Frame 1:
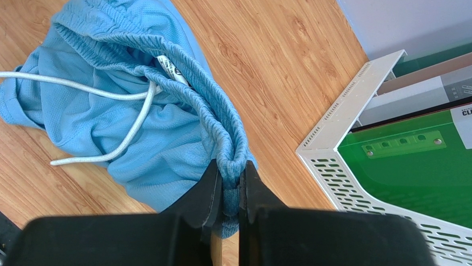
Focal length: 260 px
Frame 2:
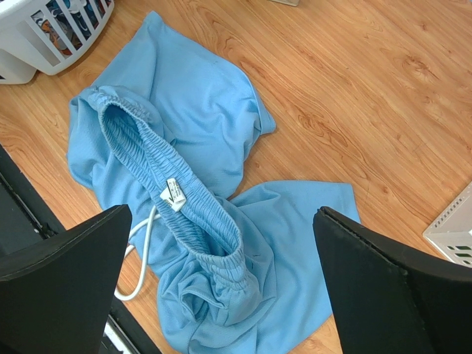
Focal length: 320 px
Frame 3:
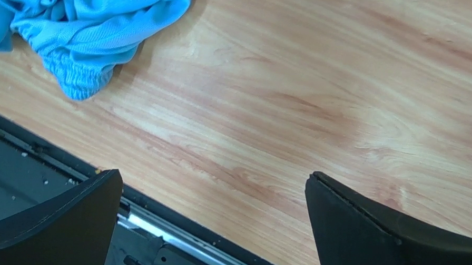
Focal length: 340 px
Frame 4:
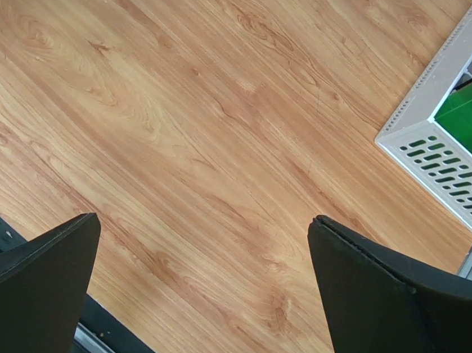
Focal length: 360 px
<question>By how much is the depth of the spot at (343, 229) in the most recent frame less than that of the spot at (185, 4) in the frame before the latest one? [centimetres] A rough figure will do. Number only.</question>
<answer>19</answer>
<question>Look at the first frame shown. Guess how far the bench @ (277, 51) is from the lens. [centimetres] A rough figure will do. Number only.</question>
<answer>49</answer>
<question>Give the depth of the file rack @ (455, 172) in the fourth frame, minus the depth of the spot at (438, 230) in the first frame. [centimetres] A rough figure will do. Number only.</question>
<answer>6</answer>
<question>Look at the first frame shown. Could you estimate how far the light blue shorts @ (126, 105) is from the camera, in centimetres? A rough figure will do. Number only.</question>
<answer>25</answer>
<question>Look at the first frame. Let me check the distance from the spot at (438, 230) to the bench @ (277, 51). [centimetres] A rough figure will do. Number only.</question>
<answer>38</answer>
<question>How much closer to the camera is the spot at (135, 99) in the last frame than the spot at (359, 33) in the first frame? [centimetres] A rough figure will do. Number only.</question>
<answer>22</answer>
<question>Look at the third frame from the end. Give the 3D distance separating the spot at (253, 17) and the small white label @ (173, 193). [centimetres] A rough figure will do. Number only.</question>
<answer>32</answer>
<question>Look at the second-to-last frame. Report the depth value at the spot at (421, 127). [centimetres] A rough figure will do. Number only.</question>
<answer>31</answer>
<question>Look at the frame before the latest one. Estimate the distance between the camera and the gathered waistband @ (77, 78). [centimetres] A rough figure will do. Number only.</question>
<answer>31</answer>
